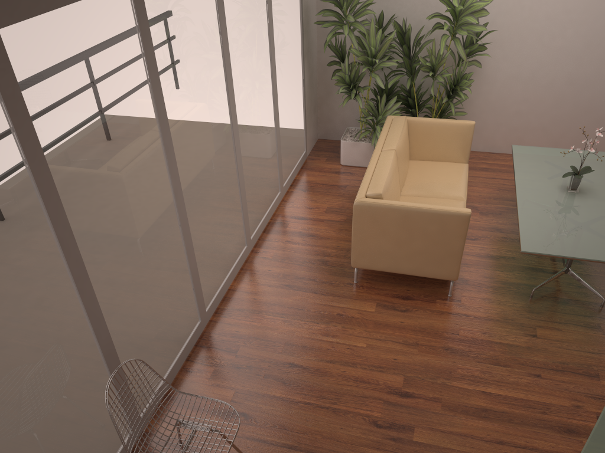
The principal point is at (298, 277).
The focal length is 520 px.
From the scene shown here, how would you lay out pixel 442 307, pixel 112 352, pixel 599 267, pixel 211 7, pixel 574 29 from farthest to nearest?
pixel 574 29 → pixel 599 267 → pixel 442 307 → pixel 211 7 → pixel 112 352

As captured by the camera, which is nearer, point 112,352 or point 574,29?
point 112,352

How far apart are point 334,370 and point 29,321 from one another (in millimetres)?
2075

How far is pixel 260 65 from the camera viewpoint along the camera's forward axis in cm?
444

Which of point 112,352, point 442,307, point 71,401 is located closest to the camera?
point 71,401

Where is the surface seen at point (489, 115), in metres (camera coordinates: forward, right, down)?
(6.06, 2.22, -1.88)

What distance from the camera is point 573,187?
438cm

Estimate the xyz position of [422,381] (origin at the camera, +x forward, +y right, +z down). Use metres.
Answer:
(3.58, 0.85, 0.72)

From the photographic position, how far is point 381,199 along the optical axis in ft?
13.0

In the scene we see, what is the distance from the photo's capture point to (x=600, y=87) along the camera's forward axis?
5576mm

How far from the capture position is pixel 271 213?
529 centimetres

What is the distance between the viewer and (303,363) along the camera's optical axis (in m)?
3.76

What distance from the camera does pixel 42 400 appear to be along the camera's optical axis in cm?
239

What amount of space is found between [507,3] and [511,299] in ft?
10.6

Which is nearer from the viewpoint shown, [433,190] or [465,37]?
[433,190]

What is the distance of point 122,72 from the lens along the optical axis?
2.61 metres

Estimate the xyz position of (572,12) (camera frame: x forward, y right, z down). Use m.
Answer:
(5.24, 2.76, -2.66)

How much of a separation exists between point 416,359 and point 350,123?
12.5 ft

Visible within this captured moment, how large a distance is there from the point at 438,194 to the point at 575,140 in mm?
2397

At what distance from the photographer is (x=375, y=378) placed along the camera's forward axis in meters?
3.62

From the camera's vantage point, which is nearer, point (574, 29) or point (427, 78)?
point (574, 29)

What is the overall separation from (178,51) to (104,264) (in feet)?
4.51

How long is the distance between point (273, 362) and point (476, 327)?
1.57 meters
